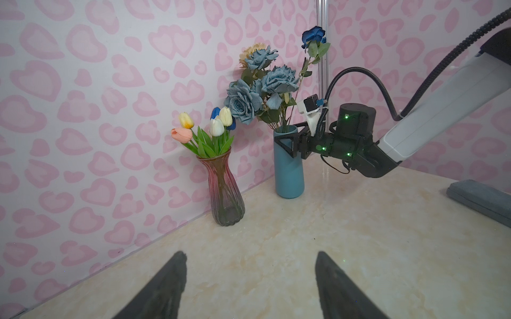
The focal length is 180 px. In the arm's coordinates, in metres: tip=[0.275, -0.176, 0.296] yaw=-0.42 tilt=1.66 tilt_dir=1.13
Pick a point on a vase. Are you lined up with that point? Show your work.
Vase: pixel (227, 205)
Going straight down, the gripper lands: below the picture
Offset right in the picture ≈ -0.096 m
Offset up in the picture ≈ 0.380 m
Picture right, in the arm's axes = (cos(yaw), sin(yaw)) = (cos(-0.42), sin(-0.42)) = (0.913, -0.408)
Picture up, in the arm's axes = (-sin(yaw), cos(yaw)) = (0.408, 0.913)
Move = offset right · picture right + offset up · picture up = -0.096 · (0.913, -0.408) + 0.380 · (0.408, 0.913) = (0.067, 0.386) m
New position = tip + move = (0.275, -0.176) + (0.067, 0.386) = (0.342, 0.210) m
Distance to move = √(0.067² + 0.386²) = 0.392 m
Lined up (within 0.02 m)? 0.392 ≥ 0.02, so no
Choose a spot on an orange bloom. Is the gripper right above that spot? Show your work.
Orange bloom: pixel (181, 134)
Going straight down, the gripper lands: below the picture
Offset right in the picture ≈ -0.148 m
Offset up in the picture ≈ 0.333 m
Picture right, in the arm's axes = (cos(yaw), sin(yaw)) = (cos(-0.42), sin(-0.42)) = (0.913, -0.408)
Picture up, in the arm's axes = (-sin(yaw), cos(yaw)) = (0.408, 0.913)
Move = offset right · picture right + offset up · picture up = -0.148 · (0.913, -0.408) + 0.333 · (0.408, 0.913) = (0.001, 0.364) m
New position = tip + move = (0.275, -0.176) + (0.001, 0.364) = (0.276, 0.188) m
Distance to move = √(0.001² + 0.364²) = 0.364 m
Lined up (within 0.02 m)? 0.364 ≥ 0.02, so no
